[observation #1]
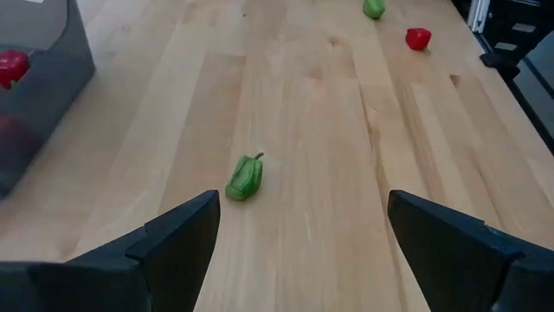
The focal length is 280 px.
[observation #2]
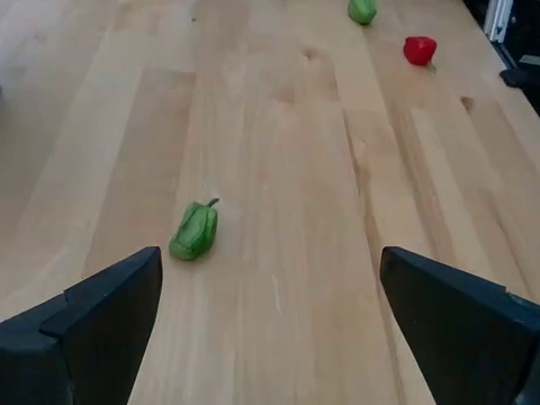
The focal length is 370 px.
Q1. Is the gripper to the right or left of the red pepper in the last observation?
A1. Left.

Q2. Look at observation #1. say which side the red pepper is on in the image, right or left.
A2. Right.

